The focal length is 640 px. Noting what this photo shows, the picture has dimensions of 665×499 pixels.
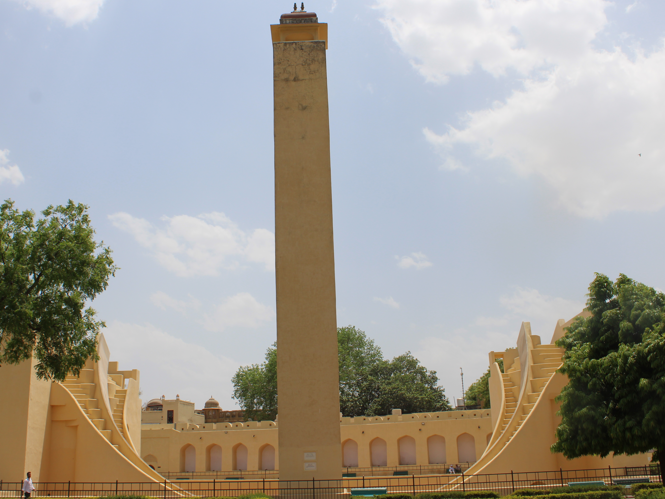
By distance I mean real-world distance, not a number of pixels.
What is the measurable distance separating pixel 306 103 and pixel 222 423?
19.2 metres

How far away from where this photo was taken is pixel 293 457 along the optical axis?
689 inches

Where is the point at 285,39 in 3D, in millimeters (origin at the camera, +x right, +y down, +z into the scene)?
(-1544, -6827, 20683)

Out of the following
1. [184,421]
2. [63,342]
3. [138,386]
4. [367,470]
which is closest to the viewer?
[63,342]

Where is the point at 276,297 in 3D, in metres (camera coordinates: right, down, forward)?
(-1.64, 1.39, 18.70)

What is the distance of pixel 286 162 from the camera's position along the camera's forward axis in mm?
19540

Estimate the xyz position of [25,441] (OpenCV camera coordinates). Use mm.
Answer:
(-8876, 5536, 18295)

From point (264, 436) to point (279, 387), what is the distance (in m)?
14.1

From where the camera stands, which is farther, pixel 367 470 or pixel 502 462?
pixel 367 470

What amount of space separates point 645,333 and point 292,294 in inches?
352

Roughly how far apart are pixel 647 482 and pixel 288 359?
9.47 metres

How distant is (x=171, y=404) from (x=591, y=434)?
34.8 m

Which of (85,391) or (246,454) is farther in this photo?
(246,454)

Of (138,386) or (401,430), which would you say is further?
(401,430)

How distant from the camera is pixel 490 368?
90.3 ft

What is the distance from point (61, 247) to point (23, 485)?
7.27 meters

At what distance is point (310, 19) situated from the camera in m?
20.6

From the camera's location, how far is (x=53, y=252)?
44.5 ft

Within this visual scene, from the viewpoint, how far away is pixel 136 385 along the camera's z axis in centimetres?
2519

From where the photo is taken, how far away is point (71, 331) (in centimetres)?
1390

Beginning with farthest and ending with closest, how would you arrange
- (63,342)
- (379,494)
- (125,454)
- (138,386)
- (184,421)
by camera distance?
1. (184,421)
2. (138,386)
3. (125,454)
4. (379,494)
5. (63,342)

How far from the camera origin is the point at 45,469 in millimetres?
19446

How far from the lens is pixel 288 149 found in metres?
19.6
